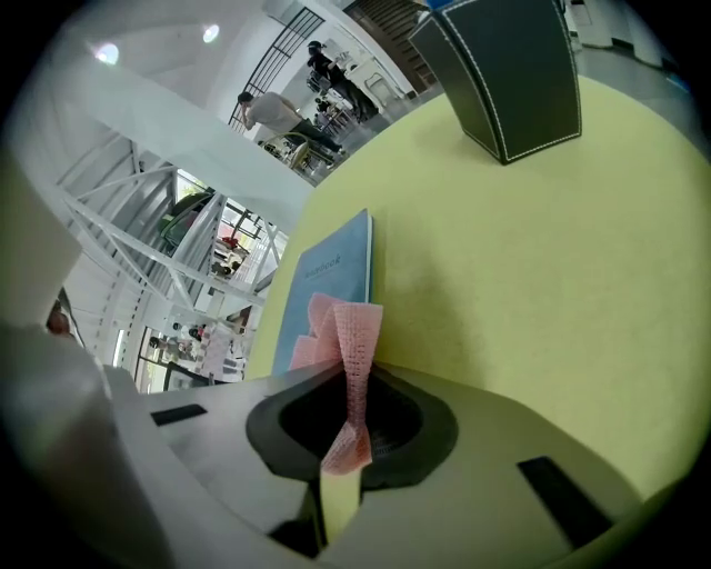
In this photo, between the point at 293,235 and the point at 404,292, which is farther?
the point at 293,235

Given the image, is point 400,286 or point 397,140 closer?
point 400,286

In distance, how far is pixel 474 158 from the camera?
11.4 cm

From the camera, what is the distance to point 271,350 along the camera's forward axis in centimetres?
23.3

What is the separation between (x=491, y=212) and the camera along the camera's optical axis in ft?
0.30

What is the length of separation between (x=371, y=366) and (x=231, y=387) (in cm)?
7.5

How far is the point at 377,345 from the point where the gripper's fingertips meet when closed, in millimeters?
24

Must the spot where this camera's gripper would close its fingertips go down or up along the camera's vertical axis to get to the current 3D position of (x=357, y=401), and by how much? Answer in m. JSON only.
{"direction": "down", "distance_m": 0.019}

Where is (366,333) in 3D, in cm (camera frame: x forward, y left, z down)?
(9.4, -0.5, 3.1)

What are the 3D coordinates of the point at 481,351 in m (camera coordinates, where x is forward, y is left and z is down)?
(0.072, -0.064, 0.037)

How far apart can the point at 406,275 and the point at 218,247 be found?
6.02 meters

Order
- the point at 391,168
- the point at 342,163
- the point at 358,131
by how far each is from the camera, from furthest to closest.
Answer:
1. the point at 358,131
2. the point at 342,163
3. the point at 391,168

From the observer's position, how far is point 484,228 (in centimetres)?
9.3

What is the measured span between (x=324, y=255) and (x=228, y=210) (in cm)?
620.0

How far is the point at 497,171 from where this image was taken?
0.10 m

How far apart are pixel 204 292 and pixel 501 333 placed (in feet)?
18.04

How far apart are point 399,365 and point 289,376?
6.6cm

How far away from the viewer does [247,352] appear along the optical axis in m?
2.25

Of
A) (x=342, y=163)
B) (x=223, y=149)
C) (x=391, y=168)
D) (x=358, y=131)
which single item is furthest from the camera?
(x=358, y=131)

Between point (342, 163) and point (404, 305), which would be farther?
point (342, 163)

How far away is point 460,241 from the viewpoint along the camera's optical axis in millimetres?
103

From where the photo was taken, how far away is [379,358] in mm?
112

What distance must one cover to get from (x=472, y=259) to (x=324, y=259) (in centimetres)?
15.5

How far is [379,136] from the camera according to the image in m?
0.28

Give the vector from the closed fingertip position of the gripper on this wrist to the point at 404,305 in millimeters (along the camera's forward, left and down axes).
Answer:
(8, -40, -36)

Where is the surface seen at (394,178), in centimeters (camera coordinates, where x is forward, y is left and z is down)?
(18.5, -4.5, -12.4)

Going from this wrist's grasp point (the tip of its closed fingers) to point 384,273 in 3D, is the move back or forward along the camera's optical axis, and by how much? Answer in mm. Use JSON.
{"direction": "forward", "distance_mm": 32}
